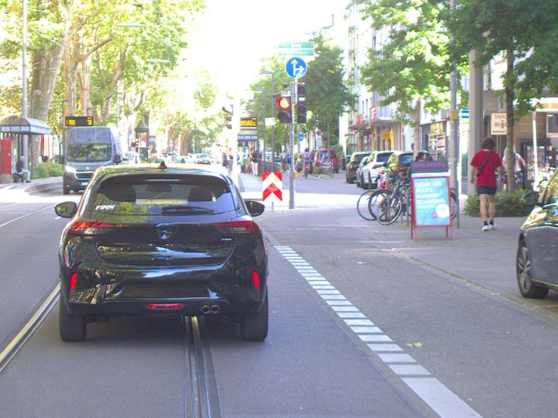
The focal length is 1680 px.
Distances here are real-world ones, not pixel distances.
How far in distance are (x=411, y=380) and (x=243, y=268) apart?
176cm

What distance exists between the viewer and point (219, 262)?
12.8 metres

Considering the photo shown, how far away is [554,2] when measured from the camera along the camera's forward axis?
30.0 metres

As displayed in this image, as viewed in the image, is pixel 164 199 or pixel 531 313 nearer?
pixel 164 199

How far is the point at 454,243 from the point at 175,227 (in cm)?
1602

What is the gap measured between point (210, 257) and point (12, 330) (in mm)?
2474

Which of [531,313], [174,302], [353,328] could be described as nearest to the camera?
[174,302]

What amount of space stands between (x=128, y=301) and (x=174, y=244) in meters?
0.57

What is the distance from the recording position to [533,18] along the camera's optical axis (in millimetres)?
30122

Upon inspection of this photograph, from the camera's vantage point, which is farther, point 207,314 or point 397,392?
point 207,314

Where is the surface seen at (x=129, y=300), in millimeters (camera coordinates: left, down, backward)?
(1124, 681, -12606)

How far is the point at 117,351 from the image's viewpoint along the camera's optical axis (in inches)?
511

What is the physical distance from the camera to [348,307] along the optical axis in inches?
679

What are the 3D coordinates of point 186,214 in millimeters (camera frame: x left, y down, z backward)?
(715, 43, -12956)

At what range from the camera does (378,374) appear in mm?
11922

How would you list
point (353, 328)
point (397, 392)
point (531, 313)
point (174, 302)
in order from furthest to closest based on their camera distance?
point (531, 313), point (353, 328), point (174, 302), point (397, 392)

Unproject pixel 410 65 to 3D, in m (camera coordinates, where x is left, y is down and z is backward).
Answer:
(-4.77, -5.16, -61.02)

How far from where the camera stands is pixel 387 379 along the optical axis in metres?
11.7

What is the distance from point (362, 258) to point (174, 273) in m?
12.6

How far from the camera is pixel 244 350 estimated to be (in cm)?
1316

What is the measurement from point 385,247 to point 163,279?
1505 centimetres

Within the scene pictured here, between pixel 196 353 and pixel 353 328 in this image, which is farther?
pixel 353 328

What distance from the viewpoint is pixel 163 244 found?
12.9 meters
